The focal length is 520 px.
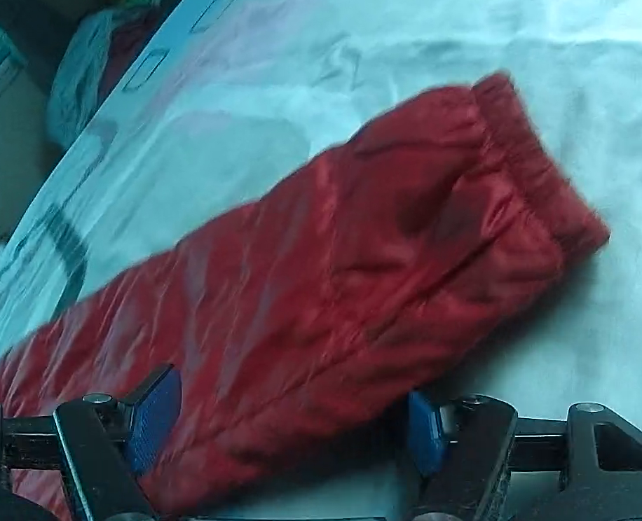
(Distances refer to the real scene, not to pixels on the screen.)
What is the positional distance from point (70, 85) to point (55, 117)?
148 mm

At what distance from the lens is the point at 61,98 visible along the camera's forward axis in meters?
1.228

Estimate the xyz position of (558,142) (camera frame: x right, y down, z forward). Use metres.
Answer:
(0.083, -0.040, 0.166)

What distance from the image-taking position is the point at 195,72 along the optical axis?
17.08 inches

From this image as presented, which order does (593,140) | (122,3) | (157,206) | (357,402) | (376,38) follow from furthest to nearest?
(122,3), (157,206), (376,38), (593,140), (357,402)

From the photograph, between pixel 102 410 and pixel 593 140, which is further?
pixel 593 140

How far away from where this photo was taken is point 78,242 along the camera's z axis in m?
0.403

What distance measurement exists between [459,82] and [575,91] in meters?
0.057

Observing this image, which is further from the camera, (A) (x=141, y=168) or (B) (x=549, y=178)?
(A) (x=141, y=168)

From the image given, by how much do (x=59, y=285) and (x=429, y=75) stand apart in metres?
0.318

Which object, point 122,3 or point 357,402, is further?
point 122,3

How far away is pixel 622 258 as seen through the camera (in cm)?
13.2

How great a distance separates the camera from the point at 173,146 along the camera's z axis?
1.242ft

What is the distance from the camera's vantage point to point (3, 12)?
1.209 m

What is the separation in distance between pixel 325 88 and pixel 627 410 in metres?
0.227

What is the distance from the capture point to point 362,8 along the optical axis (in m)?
0.305

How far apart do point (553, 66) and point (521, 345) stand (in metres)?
0.116

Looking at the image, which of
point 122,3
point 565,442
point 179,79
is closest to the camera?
point 565,442

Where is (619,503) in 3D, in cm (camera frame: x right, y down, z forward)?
(4.1, 3.3, 5.7)

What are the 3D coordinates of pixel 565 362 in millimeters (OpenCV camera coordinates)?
(66, 28, 128)

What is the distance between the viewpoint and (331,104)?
26.7 cm

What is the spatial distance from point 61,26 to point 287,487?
63.66 inches

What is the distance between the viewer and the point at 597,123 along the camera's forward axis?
158 millimetres
